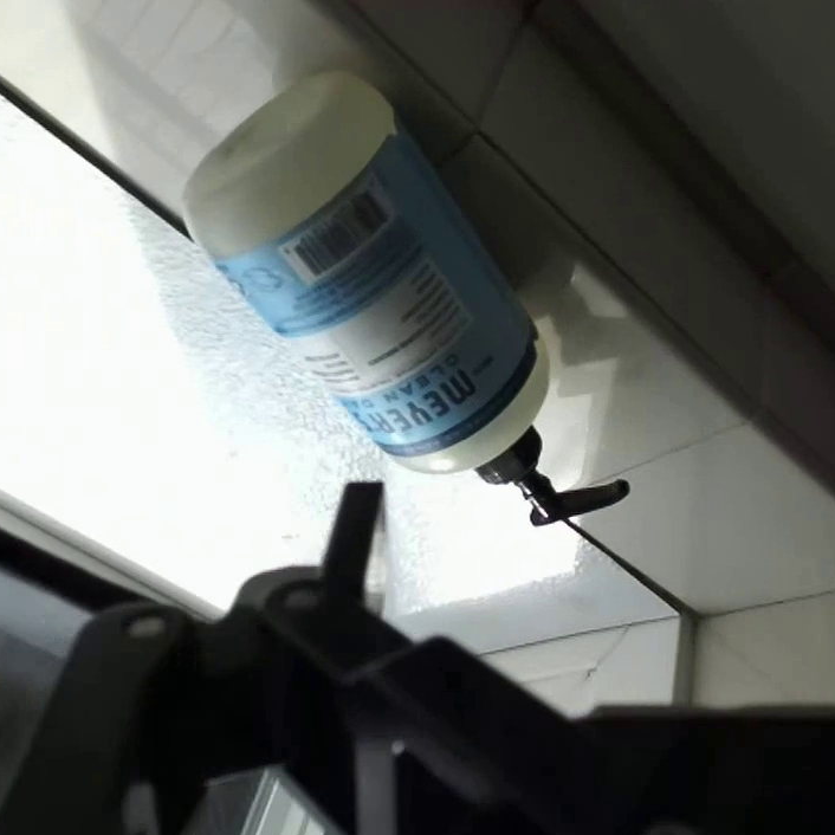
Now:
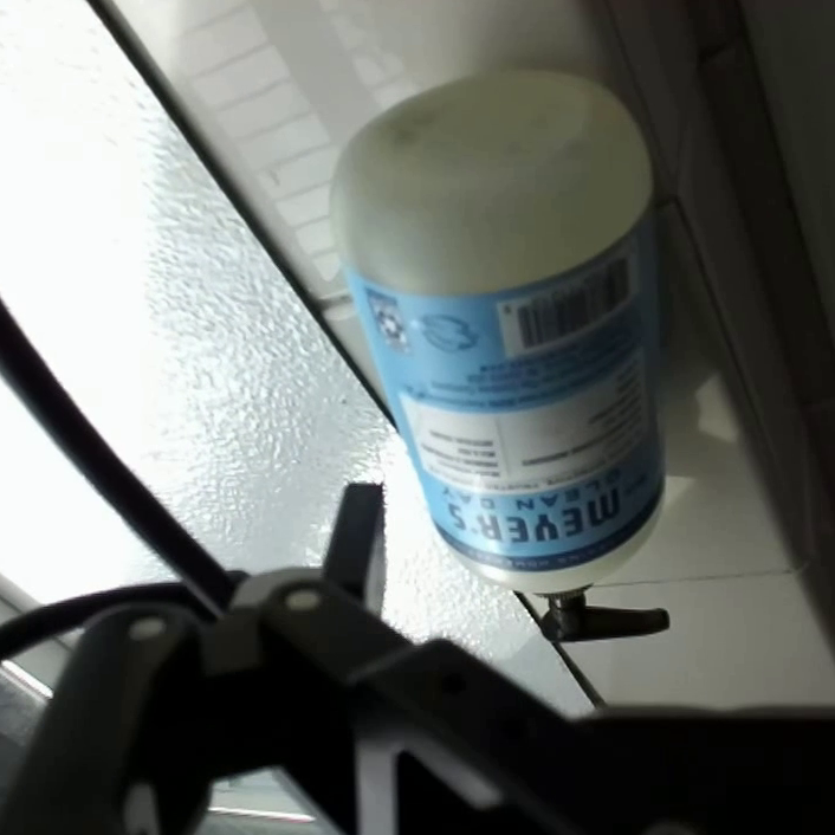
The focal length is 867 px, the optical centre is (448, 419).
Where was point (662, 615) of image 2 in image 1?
[623, 485]
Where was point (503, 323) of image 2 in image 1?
[289, 261]
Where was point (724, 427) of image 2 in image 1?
[611, 306]
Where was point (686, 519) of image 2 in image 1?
[626, 396]
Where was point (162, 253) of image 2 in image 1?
[164, 290]
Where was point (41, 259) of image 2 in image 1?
[98, 320]
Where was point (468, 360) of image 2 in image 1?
[286, 295]
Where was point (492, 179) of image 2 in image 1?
[258, 164]
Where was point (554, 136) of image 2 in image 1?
[299, 121]
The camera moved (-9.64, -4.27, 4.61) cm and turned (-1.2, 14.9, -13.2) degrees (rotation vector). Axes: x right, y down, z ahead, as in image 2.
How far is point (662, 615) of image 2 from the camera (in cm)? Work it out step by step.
Same point in image 1: (623, 485)
Lens distortion: small
Without the rotation = (623, 485) rotated by (1.2, -14.9, 13.2) degrees = (380, 478)
Parallax in x = 380 - 662 = -282 px
Pixels from centre = 380 - 448 = -68 px
Depth = (focal length * move right - pixels from centre * move ahead) / parallax = (867 * (-9.64) - (-68) * 4.61) / (-282) = (-8357.88 - (-313.48)) / (-282) = -8044.4 / (-282) = 28.5 cm
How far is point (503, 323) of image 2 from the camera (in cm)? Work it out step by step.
Same point in image 1: (289, 261)
Lens distortion: small
Without the rotation = (289, 261) rotated by (1.2, -14.9, 13.2) degrees = (87, 166)
Parallax in x = 87 - 503 = -416 px
Pixels from centre = 87 - 448 = -361 px
Depth = (focal length * move right - pixels from centre * move ahead) / parallax = (867 * (-9.64) - (-361) * 4.61) / (-416) = (-8357.88 - (-1664.21)) / (-416) = -6693.67 / (-416) = 16.1 cm
